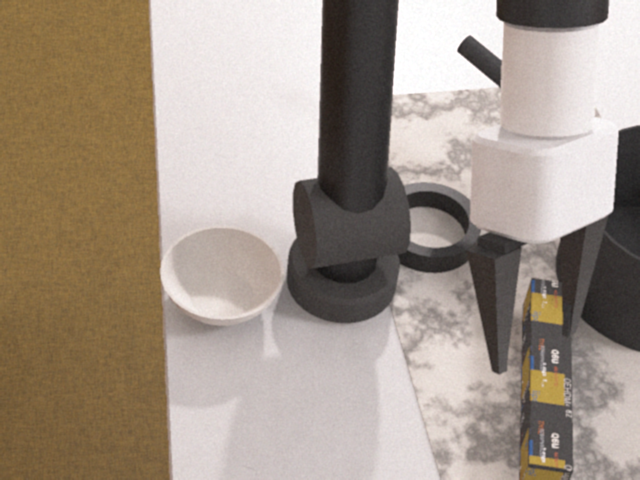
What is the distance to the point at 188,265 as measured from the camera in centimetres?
118.7

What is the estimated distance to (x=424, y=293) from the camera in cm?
120.5

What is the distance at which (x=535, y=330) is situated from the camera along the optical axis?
112.9cm

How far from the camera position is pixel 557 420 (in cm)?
106.6

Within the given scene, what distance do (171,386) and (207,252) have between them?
0.482ft

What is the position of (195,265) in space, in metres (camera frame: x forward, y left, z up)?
(1.191, 0.118, -0.024)

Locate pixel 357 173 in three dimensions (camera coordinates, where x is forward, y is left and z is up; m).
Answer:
(1.073, -0.032, 0.057)

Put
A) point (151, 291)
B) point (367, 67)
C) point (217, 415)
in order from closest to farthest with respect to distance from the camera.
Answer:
point (367, 67)
point (217, 415)
point (151, 291)

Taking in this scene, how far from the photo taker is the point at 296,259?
1174 mm

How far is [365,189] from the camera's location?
108.5cm

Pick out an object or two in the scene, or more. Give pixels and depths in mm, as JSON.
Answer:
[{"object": "box", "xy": [545, 386], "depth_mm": 1088}]

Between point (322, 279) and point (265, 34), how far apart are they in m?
0.40

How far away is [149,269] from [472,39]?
1149 mm

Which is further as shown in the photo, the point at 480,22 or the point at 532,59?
the point at 480,22

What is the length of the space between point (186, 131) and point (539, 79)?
2.264 feet

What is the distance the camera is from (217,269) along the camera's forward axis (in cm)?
119.9

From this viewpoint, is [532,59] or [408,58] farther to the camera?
[408,58]

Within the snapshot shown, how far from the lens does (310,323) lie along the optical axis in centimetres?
117.1
